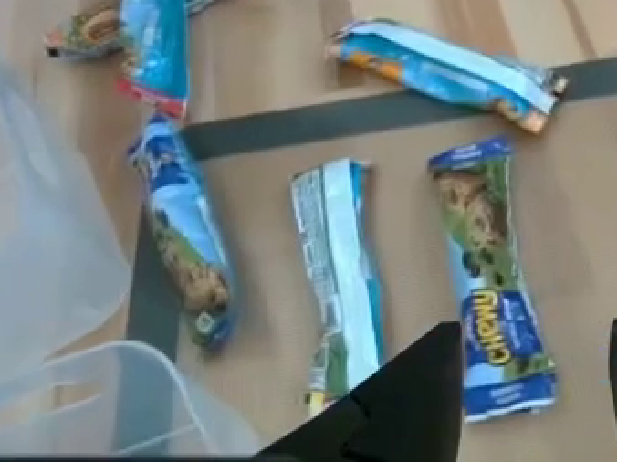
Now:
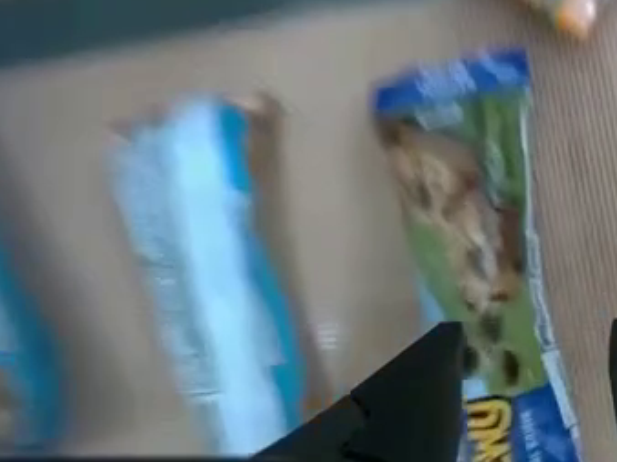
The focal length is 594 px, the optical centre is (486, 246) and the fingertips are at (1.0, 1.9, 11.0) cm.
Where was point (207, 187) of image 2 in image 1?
[340, 194]
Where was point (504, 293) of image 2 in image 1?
[495, 241]
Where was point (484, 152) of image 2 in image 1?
[486, 178]
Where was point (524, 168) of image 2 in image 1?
[506, 190]
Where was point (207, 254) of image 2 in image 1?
[338, 225]
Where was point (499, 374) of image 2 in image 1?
[491, 279]
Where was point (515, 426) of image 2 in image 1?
[500, 306]
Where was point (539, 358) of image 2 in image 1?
[514, 281]
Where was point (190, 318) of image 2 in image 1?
[323, 260]
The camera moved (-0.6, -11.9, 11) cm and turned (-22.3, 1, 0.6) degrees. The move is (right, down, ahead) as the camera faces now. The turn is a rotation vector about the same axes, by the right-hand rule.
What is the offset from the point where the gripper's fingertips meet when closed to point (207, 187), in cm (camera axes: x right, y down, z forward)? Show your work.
Match in image 1: (340, 194)
Lens distortion: small
Corrected for the turn = (340, 194) rotated by (22.3, -1, -0.6) degrees = (309, -60)
Shift in y = -60 - 187 = -247 px
Pixels from centre = -60 - 246 = -306 px
Depth = (focal length · move down - pixels from centre · move ahead) / shift = (594 · (-11.9) - (-306) · 11) / (-247) = (-7068.6 - (-3366)) / (-247) = -3702.6 / (-247) = 15.0 cm
Right of the camera = (x - centre x) · depth / focal length = (207 - 486) · 15.0 / 594 = -7.0 cm
Down from the camera = (y - centre y) · depth / focal length = (187 - 246) · 15.0 / 594 = -1.5 cm
Offset = (right, down, depth) - fingertips = (-7.0, -1.5, 15.0) - (1.0, 1.9, 11.0) = (-8.0, -3.4, 4.0) cm
Would closing now pinch that exact spot? no
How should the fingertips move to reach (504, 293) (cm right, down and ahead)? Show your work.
Match in image 1: (495, 241)
Lens distortion: small
Corrected for the turn = (495, 241) rotated by (22.3, -1, -0.6) degrees = (483, -4)
Shift in y = -4 - 293 = -297 px
Pixels from centre = -4 - 246 = -250 px
Depth = (focal length · move down - pixels from centre · move ahead) / shift = (594 · (-11.9) - (-250) · 11) / (-297) = (-7068.6 - (-2750)) / (-297) = -4318.6 / (-297) = 14.5 cm
Right of the camera = (x - centre x) · depth / focal length = (504 - 486) · 14.5 / 594 = 0.4 cm
Down from the camera = (y - centre y) · depth / focal length = (293 - 246) · 14.5 / 594 = 1.1 cm
Offset = (right, down, depth) - fingertips = (0.4, 1.1, 14.5) - (1.0, 1.9, 11.0) = (-0.6, -0.8, 3.5) cm
Would closing now pinch that exact spot? no
